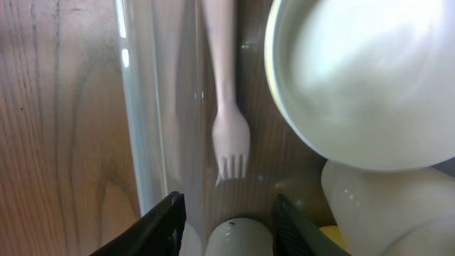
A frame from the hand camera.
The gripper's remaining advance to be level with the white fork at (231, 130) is 91 mm.
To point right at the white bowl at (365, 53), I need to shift 96 mm right and 52 mm up.
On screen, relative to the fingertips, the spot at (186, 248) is lower.
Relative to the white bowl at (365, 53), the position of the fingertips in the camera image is lower.
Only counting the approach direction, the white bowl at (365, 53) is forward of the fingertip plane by 93 mm.
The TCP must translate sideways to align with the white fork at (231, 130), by 4 mm right.
